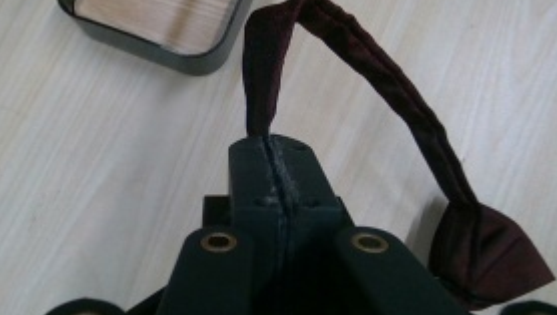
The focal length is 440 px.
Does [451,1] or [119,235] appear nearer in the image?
[119,235]

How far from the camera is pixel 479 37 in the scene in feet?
0.87

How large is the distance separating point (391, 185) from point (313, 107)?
6.0 cm

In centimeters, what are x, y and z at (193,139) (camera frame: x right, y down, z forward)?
(-4.8, -1.0, 24.1)

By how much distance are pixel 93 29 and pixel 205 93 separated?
72 millimetres

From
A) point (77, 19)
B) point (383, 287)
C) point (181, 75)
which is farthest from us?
point (181, 75)

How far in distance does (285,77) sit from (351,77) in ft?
0.12

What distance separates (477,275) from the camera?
221 mm

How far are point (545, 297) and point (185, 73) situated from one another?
0.23m

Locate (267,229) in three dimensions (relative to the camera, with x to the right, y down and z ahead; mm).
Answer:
(-2, 14, 84)

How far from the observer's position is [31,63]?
0.791 ft

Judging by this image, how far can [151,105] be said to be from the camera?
24.2 centimetres

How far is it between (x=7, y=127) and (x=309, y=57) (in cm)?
18.1

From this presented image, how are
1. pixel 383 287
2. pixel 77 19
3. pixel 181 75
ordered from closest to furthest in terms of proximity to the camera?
pixel 383 287
pixel 77 19
pixel 181 75

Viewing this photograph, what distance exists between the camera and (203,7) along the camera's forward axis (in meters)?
0.24

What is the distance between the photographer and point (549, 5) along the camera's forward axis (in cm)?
27.1

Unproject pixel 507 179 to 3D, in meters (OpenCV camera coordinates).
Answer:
(0.123, 0.012, 0.251)

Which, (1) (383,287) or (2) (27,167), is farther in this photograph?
(2) (27,167)

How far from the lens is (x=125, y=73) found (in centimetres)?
24.4

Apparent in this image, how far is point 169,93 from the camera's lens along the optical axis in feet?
0.80

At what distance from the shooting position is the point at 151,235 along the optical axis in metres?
0.23

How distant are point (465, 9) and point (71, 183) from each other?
0.821ft
